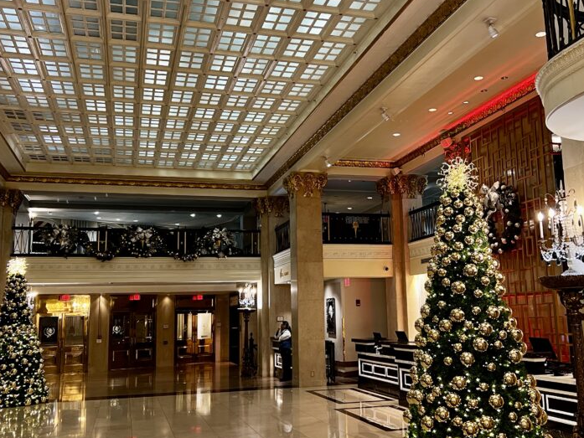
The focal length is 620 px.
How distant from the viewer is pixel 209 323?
2175 cm

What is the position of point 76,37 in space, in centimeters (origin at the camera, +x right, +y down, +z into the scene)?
(-291, -247, 853)

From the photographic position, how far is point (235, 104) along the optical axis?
445 inches

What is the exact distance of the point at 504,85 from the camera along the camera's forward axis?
10.3 meters

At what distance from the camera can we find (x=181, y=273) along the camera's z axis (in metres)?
16.8

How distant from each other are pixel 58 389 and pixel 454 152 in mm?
10390

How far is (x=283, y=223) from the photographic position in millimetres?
16858

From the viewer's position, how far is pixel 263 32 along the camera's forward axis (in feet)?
27.5

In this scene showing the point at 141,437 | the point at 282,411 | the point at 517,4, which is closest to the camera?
the point at 517,4

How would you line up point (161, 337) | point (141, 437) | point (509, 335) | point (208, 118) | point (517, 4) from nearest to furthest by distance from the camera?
point (509, 335) → point (517, 4) → point (141, 437) → point (208, 118) → point (161, 337)

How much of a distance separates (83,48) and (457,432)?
23.7 feet

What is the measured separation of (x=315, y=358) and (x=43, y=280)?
7285 millimetres

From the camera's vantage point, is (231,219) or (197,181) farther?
(231,219)

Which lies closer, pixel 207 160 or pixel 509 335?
pixel 509 335

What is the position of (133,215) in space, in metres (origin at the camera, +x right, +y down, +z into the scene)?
(-5.39, -0.12, 21.49)

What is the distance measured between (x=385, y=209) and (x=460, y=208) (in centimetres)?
1239

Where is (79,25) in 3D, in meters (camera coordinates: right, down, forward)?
(-2.79, -2.54, 8.26)

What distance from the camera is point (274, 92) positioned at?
10.8 m

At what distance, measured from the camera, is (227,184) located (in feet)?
54.9

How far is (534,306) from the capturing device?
1043 centimetres

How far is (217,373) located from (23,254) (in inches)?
236

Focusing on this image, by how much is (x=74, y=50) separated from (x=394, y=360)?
7.89 m

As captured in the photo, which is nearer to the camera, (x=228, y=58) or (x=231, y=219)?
(x=228, y=58)
